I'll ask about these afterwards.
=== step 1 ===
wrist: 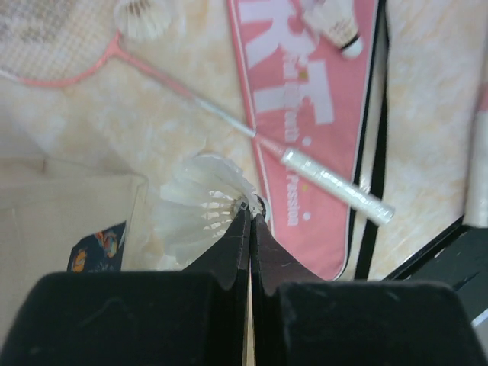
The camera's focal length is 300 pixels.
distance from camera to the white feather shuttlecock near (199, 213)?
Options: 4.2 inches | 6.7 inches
6.7 inches
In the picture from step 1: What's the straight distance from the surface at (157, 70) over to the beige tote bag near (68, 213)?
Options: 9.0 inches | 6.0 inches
9.0 inches
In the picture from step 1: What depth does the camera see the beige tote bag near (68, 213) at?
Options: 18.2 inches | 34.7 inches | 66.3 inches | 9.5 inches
9.5 inches
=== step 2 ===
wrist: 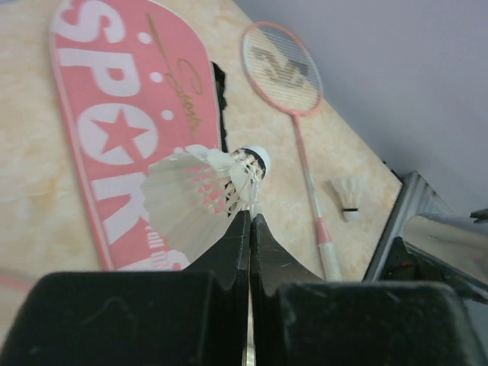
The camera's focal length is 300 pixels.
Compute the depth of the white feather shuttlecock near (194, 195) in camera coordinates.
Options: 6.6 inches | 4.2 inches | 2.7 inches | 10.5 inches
6.6 inches
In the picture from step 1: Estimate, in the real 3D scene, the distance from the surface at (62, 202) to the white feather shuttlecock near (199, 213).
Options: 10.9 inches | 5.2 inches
5.2 inches
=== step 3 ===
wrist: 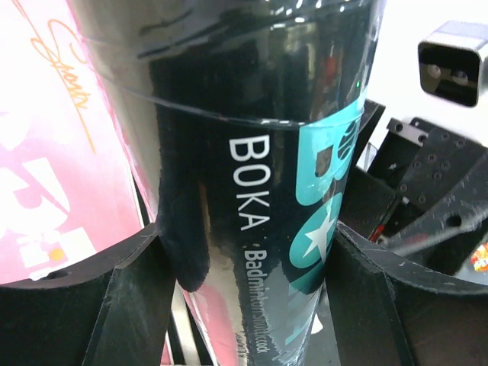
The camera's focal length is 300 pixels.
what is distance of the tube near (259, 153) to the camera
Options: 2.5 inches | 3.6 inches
2.5 inches
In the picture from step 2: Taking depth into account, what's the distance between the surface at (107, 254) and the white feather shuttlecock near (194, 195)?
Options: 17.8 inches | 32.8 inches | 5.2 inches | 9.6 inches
9.6 inches
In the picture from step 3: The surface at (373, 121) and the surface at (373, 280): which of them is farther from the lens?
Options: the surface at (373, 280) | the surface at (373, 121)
the surface at (373, 121)
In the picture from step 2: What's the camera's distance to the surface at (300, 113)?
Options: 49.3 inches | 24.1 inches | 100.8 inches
24.1 inches
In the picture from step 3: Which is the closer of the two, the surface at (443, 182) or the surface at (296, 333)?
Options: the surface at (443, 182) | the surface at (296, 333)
the surface at (296, 333)
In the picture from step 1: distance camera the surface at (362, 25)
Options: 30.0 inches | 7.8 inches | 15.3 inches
15.3 inches
